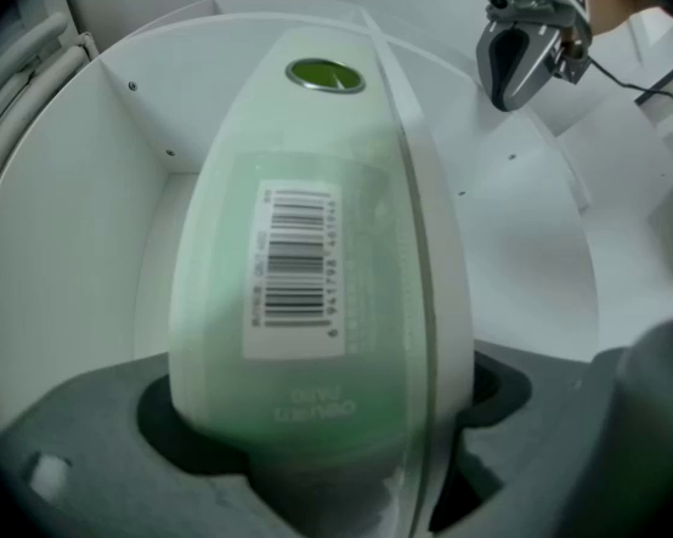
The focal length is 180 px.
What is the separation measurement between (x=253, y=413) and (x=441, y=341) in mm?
82

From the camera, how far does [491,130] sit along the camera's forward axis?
16.2 cm

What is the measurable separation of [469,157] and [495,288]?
9.62 inches

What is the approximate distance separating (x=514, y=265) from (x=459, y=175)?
19.1 cm

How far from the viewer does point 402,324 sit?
0.072m

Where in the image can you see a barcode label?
[293, 255]

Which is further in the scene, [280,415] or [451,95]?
[451,95]

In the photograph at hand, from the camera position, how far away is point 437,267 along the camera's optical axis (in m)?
0.073

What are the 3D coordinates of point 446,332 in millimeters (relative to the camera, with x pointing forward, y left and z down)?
(67, -45, 27)

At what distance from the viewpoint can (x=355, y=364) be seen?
0.068m

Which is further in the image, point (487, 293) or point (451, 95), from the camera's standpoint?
point (487, 293)

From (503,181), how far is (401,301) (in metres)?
0.368

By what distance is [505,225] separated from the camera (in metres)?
0.254

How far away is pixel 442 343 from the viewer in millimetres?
67

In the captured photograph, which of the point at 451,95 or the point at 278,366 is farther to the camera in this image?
the point at 451,95

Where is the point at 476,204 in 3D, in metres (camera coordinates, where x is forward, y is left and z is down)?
(0.306, -0.291, -0.130)

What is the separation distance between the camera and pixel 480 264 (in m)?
0.308

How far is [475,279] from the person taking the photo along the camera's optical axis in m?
0.320
